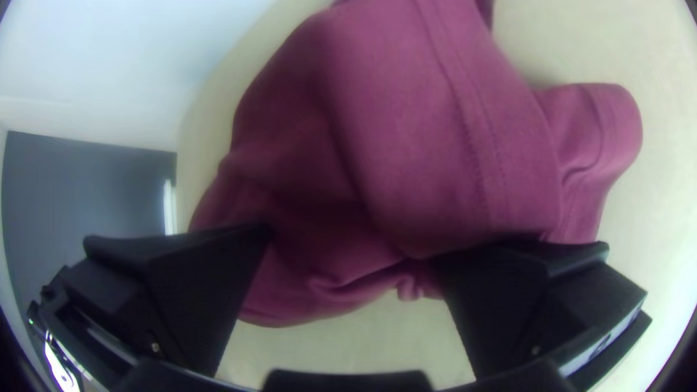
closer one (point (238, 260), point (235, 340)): point (238, 260)
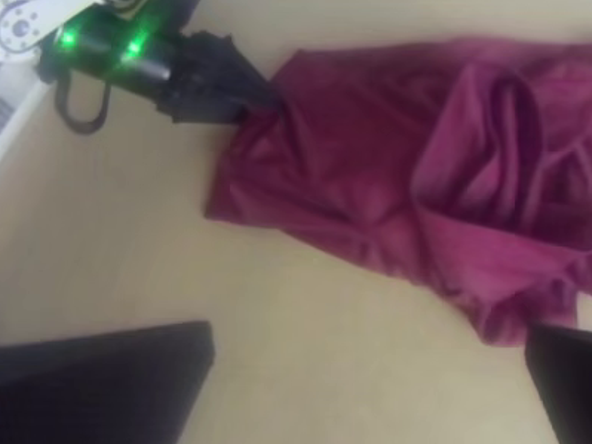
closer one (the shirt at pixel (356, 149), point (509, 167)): point (509, 167)
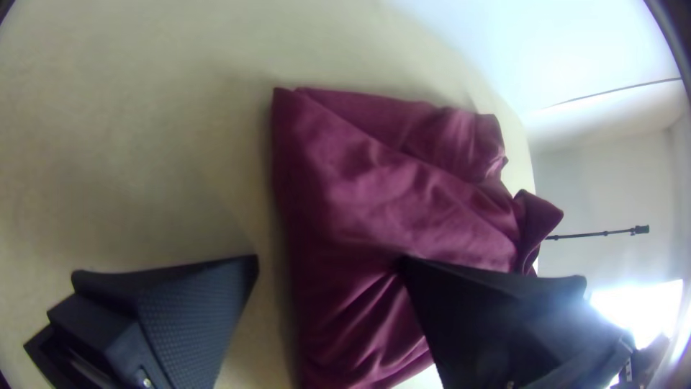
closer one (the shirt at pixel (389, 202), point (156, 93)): point (156, 93)
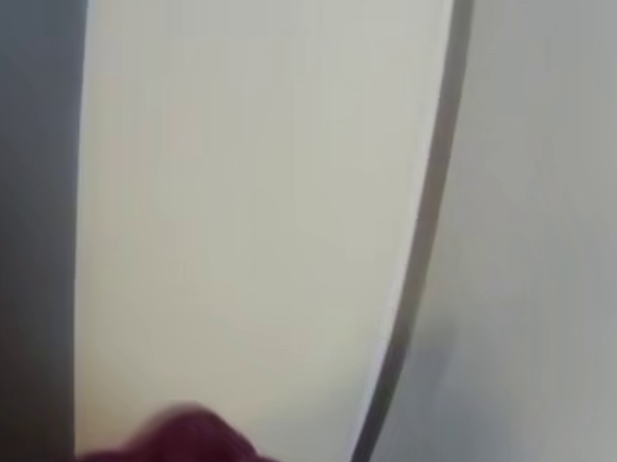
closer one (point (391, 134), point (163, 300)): point (391, 134)
